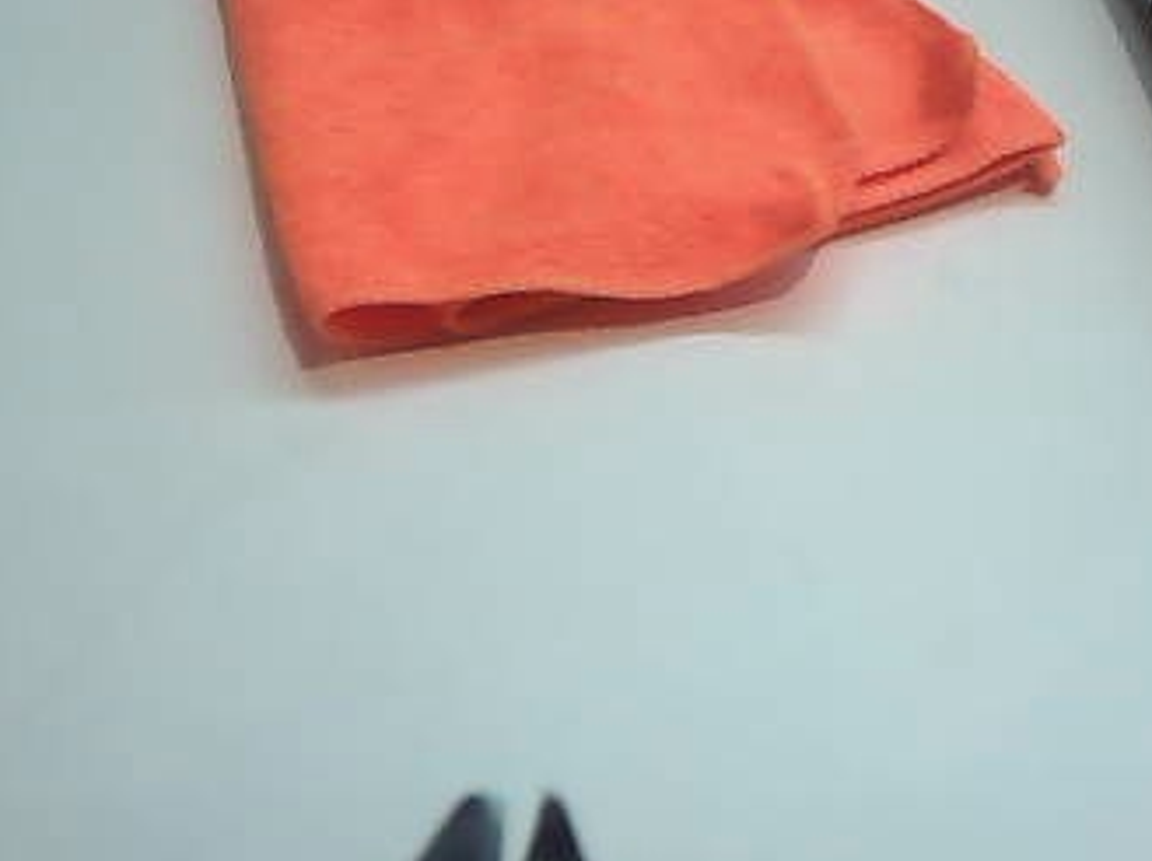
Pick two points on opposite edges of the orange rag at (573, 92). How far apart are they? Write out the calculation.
True size ≈ 16.2 cm
Edges: (249, 163), (936, 13)
Apparent size = sqrt((936 - 249)^2 + (163 - 13)^2) = 703 px
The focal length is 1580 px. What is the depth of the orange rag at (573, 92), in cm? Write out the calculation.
Distance = focal length * true size / apparent size = 1580 * 16.2 / 703 = 36.4 cm
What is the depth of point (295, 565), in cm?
25.9
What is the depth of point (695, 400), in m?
0.292
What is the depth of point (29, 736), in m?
0.233
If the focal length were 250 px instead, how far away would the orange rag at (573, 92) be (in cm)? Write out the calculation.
Distance = focal length * true size / apparent size = 250 * 16.2 / 703 = 5.8 cm
